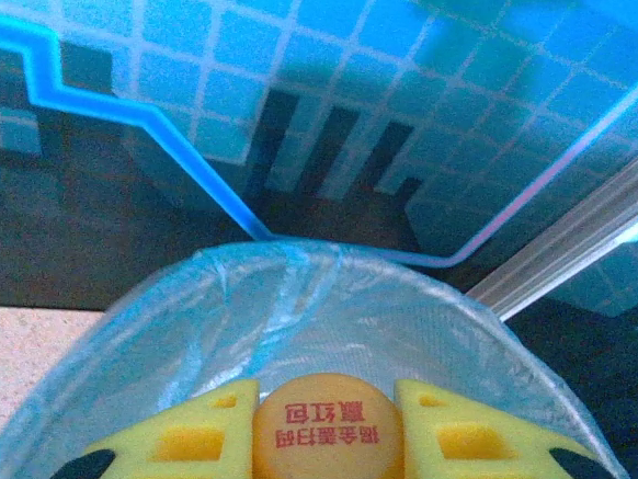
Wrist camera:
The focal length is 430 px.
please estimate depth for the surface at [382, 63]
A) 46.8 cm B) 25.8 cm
B) 25.8 cm

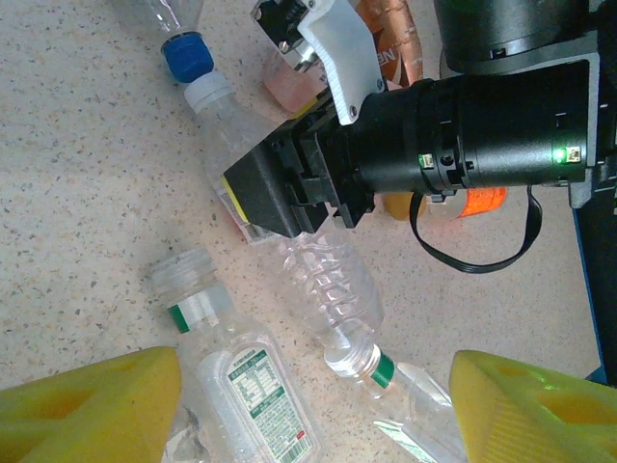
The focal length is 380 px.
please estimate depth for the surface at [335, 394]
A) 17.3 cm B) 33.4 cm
B) 33.4 cm

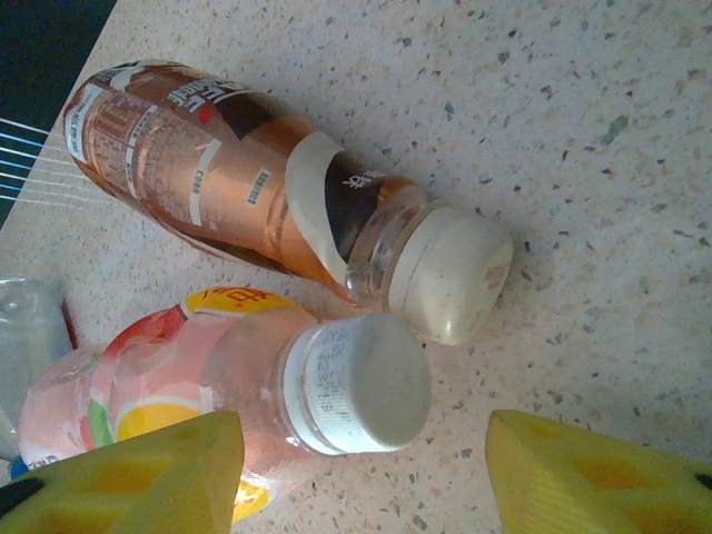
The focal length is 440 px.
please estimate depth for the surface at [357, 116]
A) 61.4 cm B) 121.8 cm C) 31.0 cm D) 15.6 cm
D) 15.6 cm

